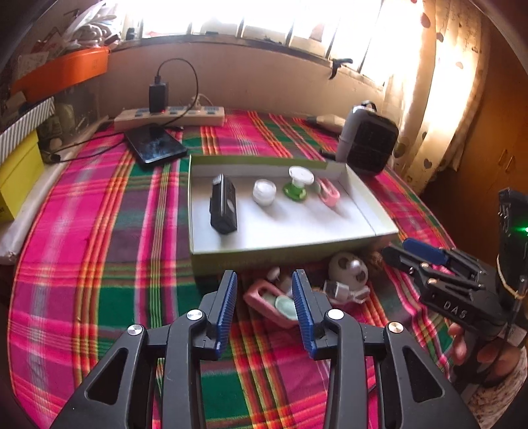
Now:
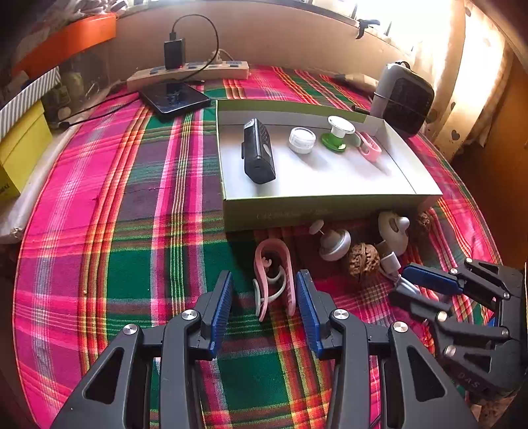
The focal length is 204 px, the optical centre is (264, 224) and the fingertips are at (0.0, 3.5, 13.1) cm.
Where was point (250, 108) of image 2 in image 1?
[220, 162]
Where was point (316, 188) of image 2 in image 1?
[273, 239]
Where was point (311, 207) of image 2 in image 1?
[267, 256]
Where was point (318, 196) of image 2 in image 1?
[273, 248]
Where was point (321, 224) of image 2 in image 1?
[277, 271]
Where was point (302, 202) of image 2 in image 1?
[259, 253]
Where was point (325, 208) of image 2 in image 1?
[281, 256]
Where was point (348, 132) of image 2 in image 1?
[307, 182]
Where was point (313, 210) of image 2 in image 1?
[270, 258]
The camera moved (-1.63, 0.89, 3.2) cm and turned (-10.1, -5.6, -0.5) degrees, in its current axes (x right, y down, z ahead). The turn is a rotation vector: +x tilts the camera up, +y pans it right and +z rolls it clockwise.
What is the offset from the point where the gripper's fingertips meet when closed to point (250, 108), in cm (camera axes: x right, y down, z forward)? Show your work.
Same point in image 1: (220, 162)
Lens distortion: too large to triangulate
Estimated depth ≈ 20.3 cm
Right of the camera ≈ -1.6 cm
Down from the camera ≈ -13.1 cm
From the fingertips = (right, down, depth) − fingertips = (-1.6, -13.1, 20.3) − (0.0, 3.5, 13.1) = (-1.6, -16.6, 7.2) cm
Between the fingers? no
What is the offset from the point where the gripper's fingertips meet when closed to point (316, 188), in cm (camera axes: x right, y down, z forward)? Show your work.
Same point in image 1: (273, 239)
Lens distortion: too large to triangulate
Estimated depth ≈ 18.0 cm
Right of the camera ≈ 4.8 cm
Down from the camera ≈ -3.3 cm
From the fingertips = (right, down, depth) − fingertips = (4.8, -3.3, 18.0) − (0.0, 3.5, 13.1) = (4.8, -6.8, 4.9) cm
Between the fingers? no
